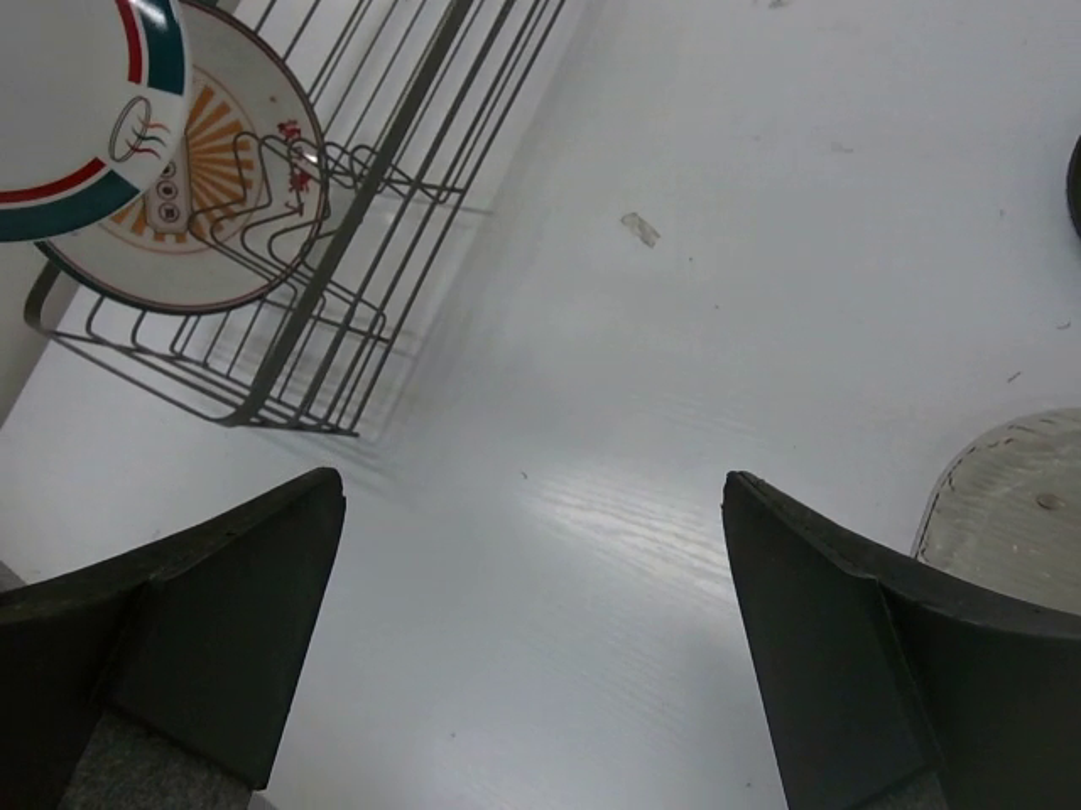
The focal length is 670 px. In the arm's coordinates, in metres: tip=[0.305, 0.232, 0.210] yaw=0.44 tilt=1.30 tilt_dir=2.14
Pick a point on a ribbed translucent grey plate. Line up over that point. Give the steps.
Ribbed translucent grey plate: at (1000, 530)
Spot straight below the gripper: (719, 585)
Error right in the picture: about 0.117 m
Error up in the picture: about 0.016 m
Picture right, in the arm's axes = (cos(yaw), sin(yaw)) = (cos(0.44), sin(0.44)) = (0.905, 0.426)
Picture up, in the arm's axes = (-sin(yaw), cos(yaw)) = (-0.426, 0.905)
Move = error right * picture right + error up * picture up = 0.117 * (0.905, 0.426) + 0.016 * (-0.426, 0.905) = (0.099, 0.064) m
New position = tip + move = (0.305, 0.232) + (0.099, 0.064) = (0.404, 0.296) m
Length of the move = sqrt(0.099^2 + 0.064^2) = 0.118 m
Already lined up (within 0.02 m)? 0.118 >= 0.02, so no
